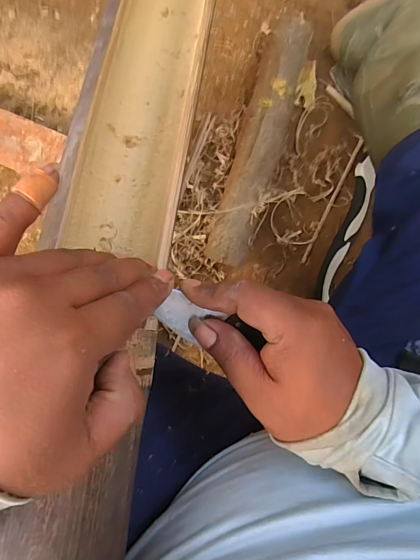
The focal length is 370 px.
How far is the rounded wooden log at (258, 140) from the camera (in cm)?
62.5
